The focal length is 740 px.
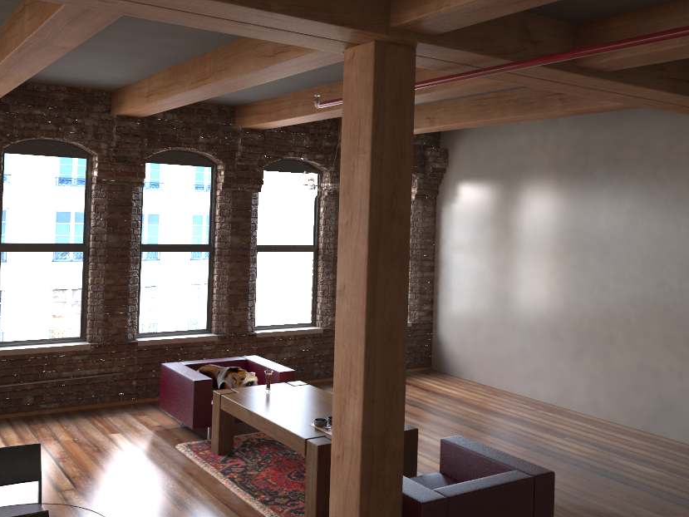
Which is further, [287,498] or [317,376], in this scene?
[317,376]

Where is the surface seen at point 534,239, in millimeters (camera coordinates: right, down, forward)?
(2314, -232, 9010)

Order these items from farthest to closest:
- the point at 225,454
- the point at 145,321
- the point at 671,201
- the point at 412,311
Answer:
the point at 412,311 → the point at 145,321 → the point at 671,201 → the point at 225,454

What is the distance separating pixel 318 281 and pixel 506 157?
9.47 ft

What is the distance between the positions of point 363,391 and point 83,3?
238cm

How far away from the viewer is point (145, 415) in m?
7.76

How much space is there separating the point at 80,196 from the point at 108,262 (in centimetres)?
78

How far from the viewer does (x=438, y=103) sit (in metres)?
7.82

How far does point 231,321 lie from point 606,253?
435 centimetres

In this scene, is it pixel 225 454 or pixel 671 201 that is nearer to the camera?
pixel 225 454

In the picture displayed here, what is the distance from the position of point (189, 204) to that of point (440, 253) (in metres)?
3.70

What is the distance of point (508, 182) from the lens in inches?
368

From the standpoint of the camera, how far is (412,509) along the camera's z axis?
13.7 feet

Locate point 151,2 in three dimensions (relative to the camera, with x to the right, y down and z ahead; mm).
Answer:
(-876, -1163, 3255)

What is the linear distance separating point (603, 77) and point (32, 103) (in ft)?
18.0

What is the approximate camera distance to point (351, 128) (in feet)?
13.3

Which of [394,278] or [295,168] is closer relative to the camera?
[394,278]

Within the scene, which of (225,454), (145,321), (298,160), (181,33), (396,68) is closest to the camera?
(396,68)

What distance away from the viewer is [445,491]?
14.1ft

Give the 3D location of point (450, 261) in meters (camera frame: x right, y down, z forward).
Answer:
(1.47, 0.04, 10.25)

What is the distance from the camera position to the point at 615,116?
26.4 feet

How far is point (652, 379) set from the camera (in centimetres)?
776

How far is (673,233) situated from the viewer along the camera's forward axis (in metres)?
7.52
